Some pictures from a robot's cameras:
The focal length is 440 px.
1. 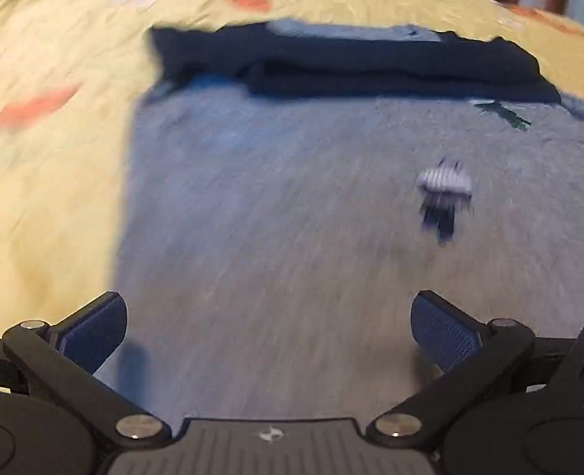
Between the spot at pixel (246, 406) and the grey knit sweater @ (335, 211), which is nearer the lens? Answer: The spot at pixel (246, 406) is the nearer one.
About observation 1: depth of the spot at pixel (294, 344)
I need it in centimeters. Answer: I'd say 17.8 centimeters.
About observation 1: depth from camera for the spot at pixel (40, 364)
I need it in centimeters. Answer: Its depth is about 7.6 centimeters.
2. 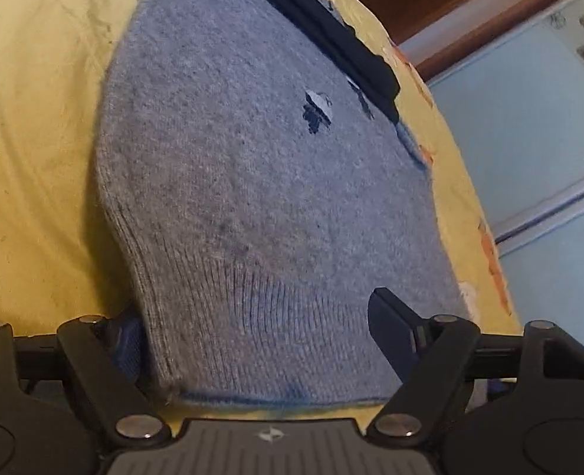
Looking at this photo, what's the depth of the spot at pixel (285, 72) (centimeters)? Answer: Around 33.4 centimeters.
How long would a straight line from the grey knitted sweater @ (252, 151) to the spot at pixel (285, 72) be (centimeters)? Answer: It comes to 12.3 centimeters.
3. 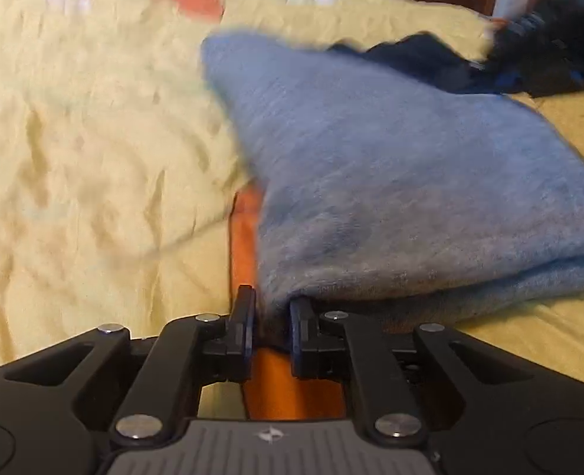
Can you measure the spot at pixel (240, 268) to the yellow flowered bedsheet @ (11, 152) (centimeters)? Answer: ~15.5 centimeters
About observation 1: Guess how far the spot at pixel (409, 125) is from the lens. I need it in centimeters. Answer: 32.2 centimeters.
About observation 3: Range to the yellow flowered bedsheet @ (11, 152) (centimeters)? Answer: Around 21.2 centimeters.
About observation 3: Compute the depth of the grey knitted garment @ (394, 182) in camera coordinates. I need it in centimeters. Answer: Estimated at 18.5 centimeters.
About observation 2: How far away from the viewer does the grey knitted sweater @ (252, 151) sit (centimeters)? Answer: 24.4 centimeters.
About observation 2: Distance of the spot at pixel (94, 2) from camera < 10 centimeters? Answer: no
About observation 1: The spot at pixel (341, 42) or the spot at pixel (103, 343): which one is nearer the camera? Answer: It looks like the spot at pixel (103, 343) is nearer.
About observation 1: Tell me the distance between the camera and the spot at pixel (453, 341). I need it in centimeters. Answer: About 11.1 centimeters from the camera.
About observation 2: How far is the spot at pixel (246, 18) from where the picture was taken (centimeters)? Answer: The depth is 31.6 centimeters.
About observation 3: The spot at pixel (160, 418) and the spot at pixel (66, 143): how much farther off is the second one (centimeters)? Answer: The spot at pixel (66, 143) sits 16.3 centimeters further back.
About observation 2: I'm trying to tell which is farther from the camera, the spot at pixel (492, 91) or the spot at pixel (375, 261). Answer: The spot at pixel (492, 91), it's more distant.
